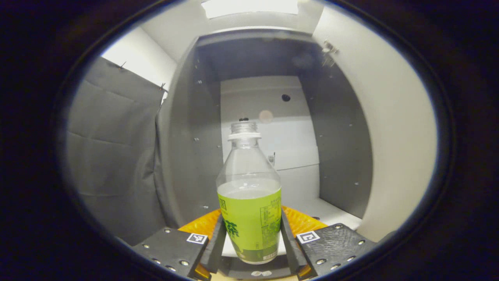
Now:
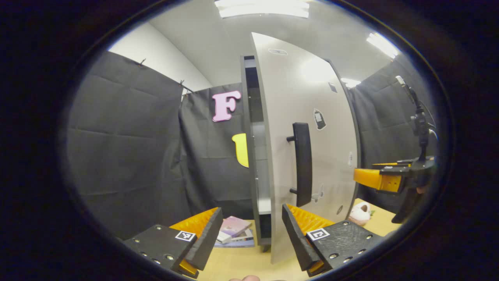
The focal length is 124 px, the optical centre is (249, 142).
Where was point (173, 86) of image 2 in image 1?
[152, 90]
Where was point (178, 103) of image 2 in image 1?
[156, 108]
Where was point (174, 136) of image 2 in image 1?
[148, 144]
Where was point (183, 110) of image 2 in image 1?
[160, 116]
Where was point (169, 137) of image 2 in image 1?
[142, 146]
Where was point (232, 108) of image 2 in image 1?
hidden
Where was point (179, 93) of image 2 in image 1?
[158, 97]
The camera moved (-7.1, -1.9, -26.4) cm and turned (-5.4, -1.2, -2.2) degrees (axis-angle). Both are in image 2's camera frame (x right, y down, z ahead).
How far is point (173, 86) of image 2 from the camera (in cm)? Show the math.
Match in image 1: (152, 90)
Lens distortion: too large to triangulate
Estimated depth ≈ 108.5 cm
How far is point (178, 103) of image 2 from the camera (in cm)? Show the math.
Match in image 1: (156, 108)
Lens distortion: too large to triangulate
Estimated depth ≈ 114.3 cm
